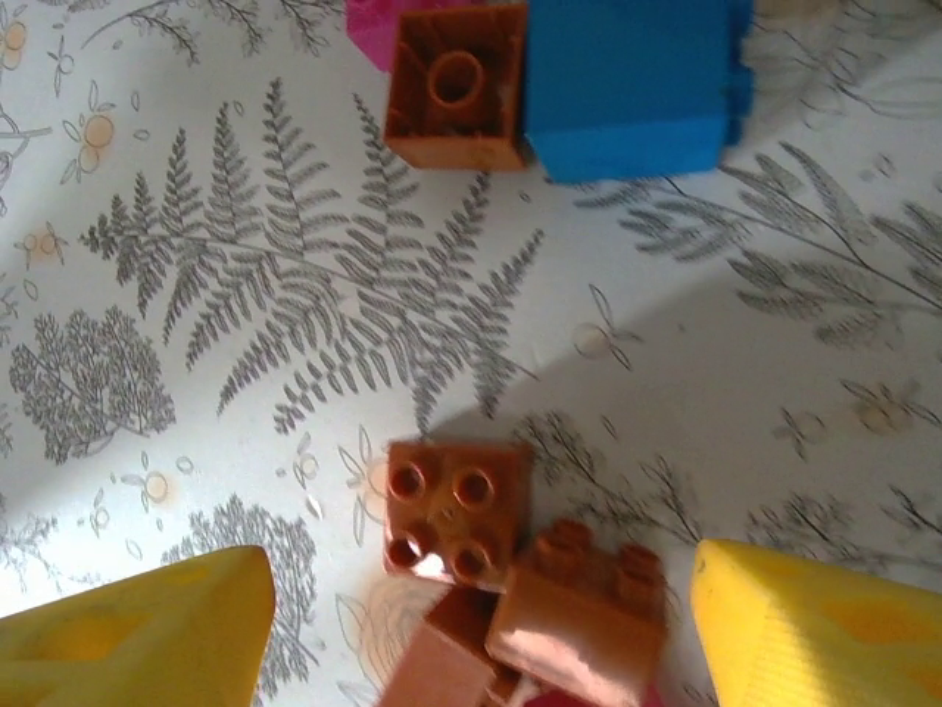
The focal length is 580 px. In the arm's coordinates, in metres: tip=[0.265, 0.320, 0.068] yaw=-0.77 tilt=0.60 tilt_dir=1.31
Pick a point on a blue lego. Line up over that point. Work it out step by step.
Blue lego: at (639, 84)
Spot straight below the gripper: (534, 522)
Gap right in the picture ≈ 0.028 m
Gap up in the picture ≈ 0.088 m
Picture right, in the arm's axes = (cos(yaw), sin(yaw)) = (cos(-0.77), sin(-0.77)) = (0.718, -0.696)
Picture up, in the arm's axes = (-sin(yaw), cos(yaw)) = (0.696, 0.718)
Move = gap right × picture right + gap up × picture up = 0.028 × (0.718, -0.696) + 0.088 × (0.696, 0.718) = (0.081, 0.044) m
Goal = tip + move = (0.265, 0.320) + (0.081, 0.044) = (0.346, 0.364) m
Distance to move = √(0.081² + 0.044²) = 0.092 m
Lined up already (within 0.02 m)? 0.092 ≥ 0.02, so no
